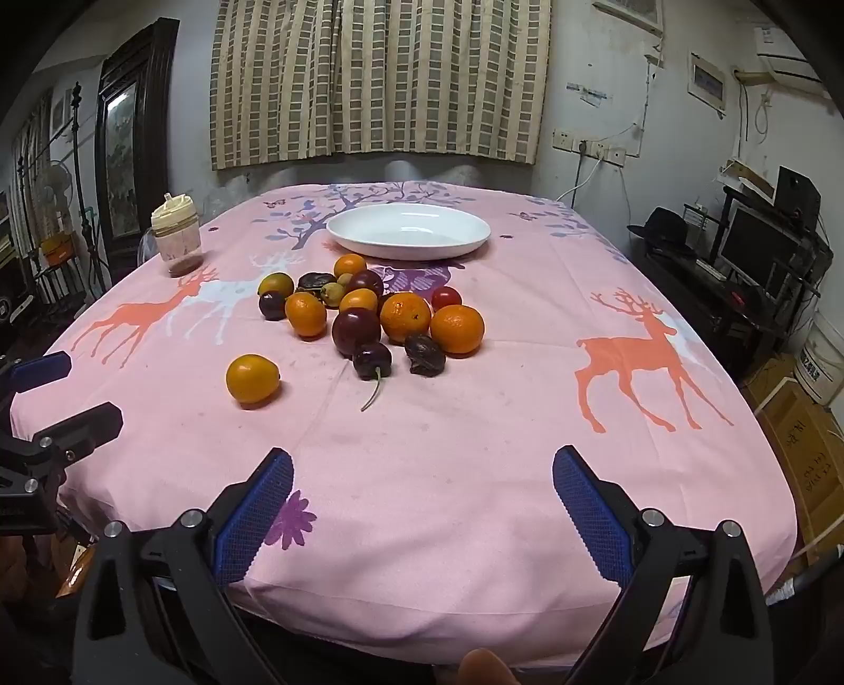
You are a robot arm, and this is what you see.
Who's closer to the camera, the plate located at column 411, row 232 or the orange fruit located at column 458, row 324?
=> The orange fruit
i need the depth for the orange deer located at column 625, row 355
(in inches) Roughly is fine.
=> Roughly 11 in
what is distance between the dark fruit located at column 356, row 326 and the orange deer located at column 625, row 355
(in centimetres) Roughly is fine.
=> Roughly 25 cm
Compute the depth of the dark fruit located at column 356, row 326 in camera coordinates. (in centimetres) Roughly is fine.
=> Roughly 25 cm
